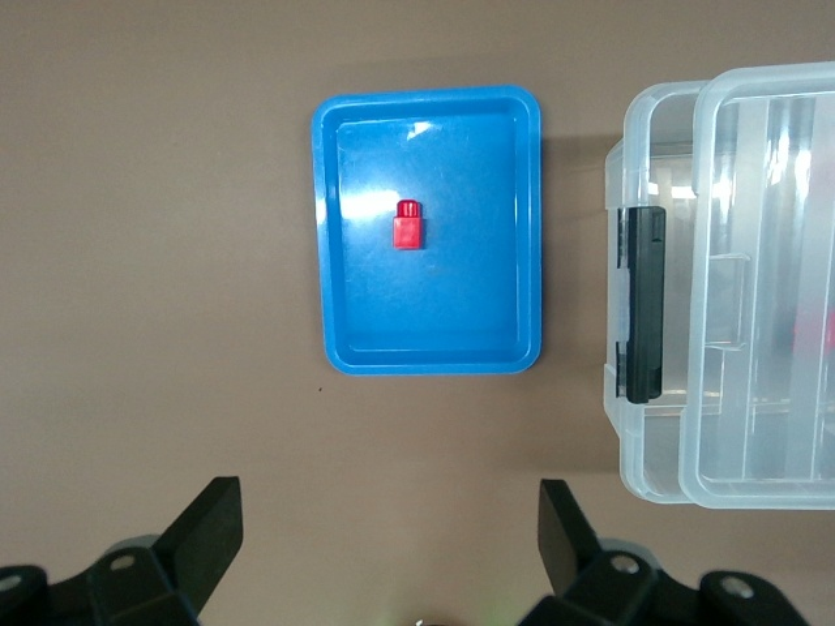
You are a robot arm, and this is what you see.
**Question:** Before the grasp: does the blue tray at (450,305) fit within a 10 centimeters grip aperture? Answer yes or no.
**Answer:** no

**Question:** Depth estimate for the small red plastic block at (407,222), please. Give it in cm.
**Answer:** 59.1 centimeters

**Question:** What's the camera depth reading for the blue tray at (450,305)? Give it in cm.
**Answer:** 63.6 centimeters

